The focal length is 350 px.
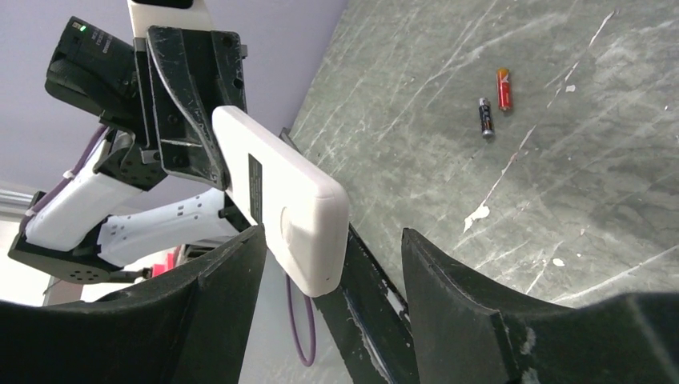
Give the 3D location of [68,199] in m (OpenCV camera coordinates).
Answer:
(-0.317, 0.011, 0.393)

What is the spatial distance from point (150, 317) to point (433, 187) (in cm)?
34.8

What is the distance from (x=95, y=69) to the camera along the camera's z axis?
0.28m

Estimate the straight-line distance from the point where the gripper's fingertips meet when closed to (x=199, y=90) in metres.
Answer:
0.16

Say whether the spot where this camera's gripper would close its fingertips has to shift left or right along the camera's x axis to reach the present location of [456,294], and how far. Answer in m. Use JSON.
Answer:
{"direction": "right", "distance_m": 0.030}

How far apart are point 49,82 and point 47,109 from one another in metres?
0.43

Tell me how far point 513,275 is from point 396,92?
0.29 metres

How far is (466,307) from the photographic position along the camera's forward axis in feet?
0.22

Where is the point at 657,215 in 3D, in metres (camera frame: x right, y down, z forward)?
(0.200, 0.016, 0.220)

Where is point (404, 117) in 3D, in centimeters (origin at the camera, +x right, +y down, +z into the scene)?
(7.6, -9.5, 45.0)

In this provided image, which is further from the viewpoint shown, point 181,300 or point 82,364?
point 181,300

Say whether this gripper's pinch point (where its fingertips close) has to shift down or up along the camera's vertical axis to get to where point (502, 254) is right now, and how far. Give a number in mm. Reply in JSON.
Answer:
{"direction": "down", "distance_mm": 37}

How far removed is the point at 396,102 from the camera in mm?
472

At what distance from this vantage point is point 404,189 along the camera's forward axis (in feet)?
1.38

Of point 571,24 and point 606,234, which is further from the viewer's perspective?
point 571,24

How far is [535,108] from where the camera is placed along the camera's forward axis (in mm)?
305

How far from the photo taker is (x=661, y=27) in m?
0.24

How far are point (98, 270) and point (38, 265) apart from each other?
0.218 feet

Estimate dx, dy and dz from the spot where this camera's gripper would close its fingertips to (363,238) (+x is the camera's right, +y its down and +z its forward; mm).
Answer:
(29, 45, 316)

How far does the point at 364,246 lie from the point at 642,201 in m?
0.30

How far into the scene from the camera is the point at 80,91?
284mm

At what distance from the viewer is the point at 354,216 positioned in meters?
0.49

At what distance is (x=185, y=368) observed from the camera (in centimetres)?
7.5

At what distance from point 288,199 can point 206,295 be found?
62mm

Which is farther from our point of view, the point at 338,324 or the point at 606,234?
the point at 338,324

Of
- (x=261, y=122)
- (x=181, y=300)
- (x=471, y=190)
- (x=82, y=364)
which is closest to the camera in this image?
(x=82, y=364)

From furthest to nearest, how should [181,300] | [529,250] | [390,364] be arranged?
[390,364] > [529,250] > [181,300]
